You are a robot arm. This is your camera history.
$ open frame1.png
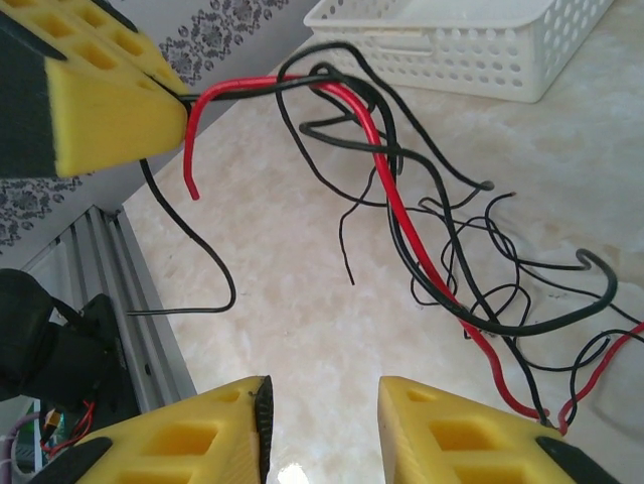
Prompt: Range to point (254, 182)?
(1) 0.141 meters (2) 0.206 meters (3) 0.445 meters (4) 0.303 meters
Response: (3)

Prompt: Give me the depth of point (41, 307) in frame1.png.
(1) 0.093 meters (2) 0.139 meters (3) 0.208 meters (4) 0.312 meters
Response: (4)

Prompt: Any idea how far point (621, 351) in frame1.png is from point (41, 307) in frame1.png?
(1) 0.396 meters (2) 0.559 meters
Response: (1)

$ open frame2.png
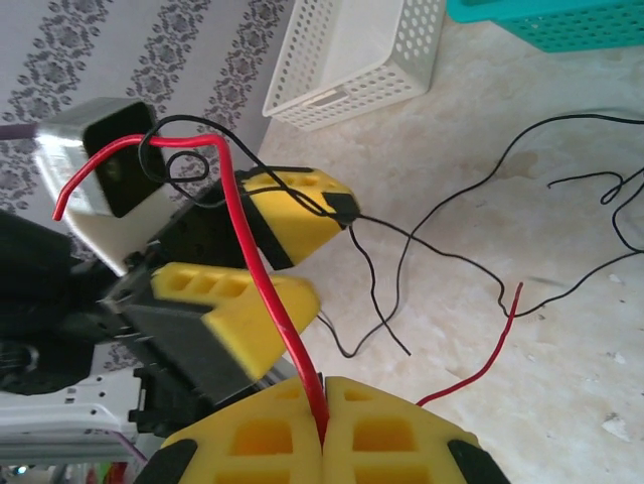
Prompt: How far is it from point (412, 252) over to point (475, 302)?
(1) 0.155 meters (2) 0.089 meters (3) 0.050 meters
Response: (2)

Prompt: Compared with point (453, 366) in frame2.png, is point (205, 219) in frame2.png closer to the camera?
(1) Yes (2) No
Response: (1)

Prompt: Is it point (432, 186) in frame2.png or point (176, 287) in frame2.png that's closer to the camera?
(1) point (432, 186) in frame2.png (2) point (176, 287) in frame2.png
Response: (2)

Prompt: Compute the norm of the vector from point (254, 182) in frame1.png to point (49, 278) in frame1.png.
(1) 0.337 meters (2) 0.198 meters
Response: (1)

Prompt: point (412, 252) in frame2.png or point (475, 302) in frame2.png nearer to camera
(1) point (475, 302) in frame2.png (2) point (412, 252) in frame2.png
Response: (1)

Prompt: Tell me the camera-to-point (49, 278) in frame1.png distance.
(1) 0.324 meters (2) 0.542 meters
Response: (2)

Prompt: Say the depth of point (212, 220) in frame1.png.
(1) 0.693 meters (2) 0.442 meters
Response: (2)

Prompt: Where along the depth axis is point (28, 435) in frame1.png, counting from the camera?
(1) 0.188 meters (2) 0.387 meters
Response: (2)

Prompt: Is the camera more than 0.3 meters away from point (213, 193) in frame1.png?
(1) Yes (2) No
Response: (1)

